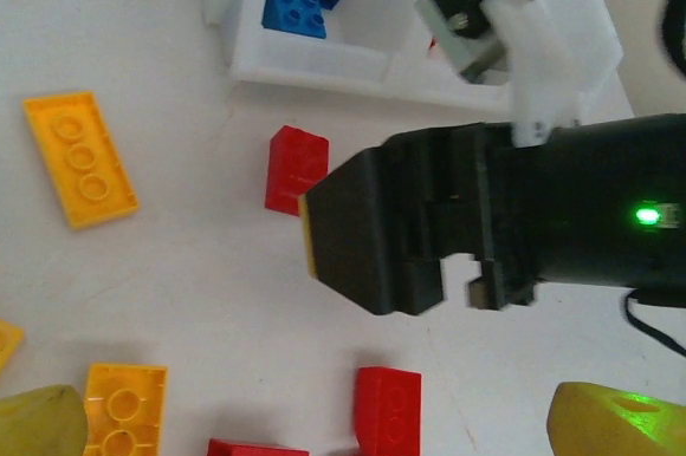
If the image were wrongly displayed as its mirror image, which way would one look from the red lego at column 298, row 164 to find the yellow brick at column 85, row 168, left or right? Return JSON.
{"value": "right"}
If you number the objects in this photo along a horizontal line so that the red lego at column 298, row 164 gets a larger number than the yellow brick at column 85, row 168, do you start counting from the right or left? Return JSON.
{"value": "left"}
If the picture were flipped upside down, would the red lego at column 298, row 164 be above the blue brick at column 292, row 11? Return JSON.
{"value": "yes"}
